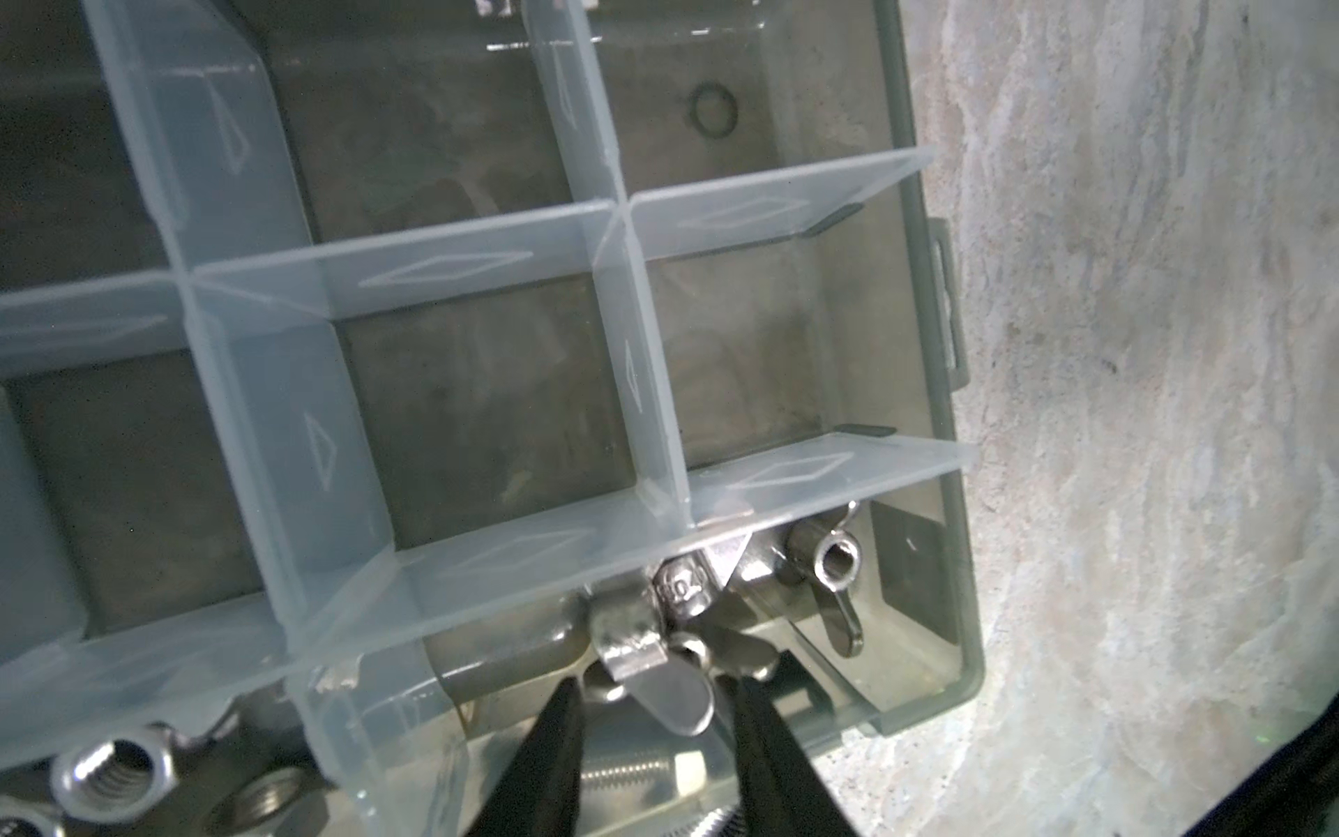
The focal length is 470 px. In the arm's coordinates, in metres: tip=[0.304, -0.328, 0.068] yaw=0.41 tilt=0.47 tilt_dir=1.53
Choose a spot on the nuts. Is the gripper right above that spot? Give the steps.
Nuts: pixel (625, 636)
Where the gripper would land: (626, 621)
Offset right in the picture ≈ 0.001 m
Offset up in the picture ≈ -0.004 m
Picture right, in the arm's axes = (cos(yaw), sin(yaw)) = (cos(0.41), sin(0.41)) = (0.917, 0.399)
Picture up, in the arm's axes = (-sin(yaw), cos(yaw)) = (-0.399, 0.917)
Move = offset right × picture right + offset up × picture up = 0.001 × (0.917, 0.399) + (-0.004) × (-0.399, 0.917) = (0.003, -0.003) m
New position = tip + move = (0.304, -0.328) + (0.003, -0.003) = (0.307, -0.331) m
Length of the move = √(0.003² + (-0.003)²) = 0.004 m
Lined up (within 0.02 m)? 0.004 < 0.02, so yes
